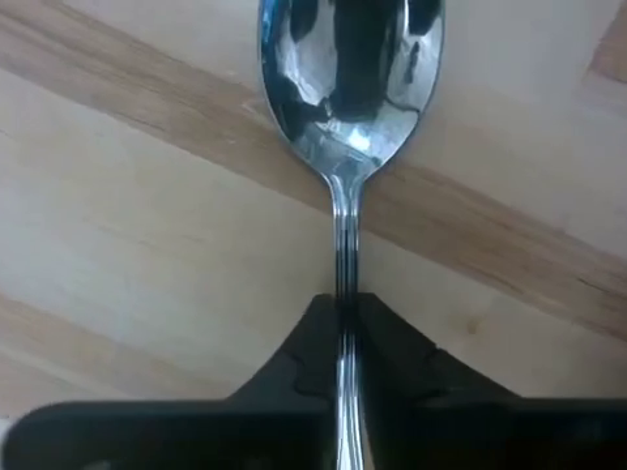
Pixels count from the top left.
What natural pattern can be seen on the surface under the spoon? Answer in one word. Grain
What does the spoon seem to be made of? It seems to be made of polished metal.
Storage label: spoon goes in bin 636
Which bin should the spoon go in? Bin 636
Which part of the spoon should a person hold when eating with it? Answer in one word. Handle
In this picture, how far from the camera is point x=247, y=73? Tell me briefly. Estimated at 10.1 centimetres.
Is point x=427, y=293 nearer than 30 centimetres to the camera or not? (Y/N) Y
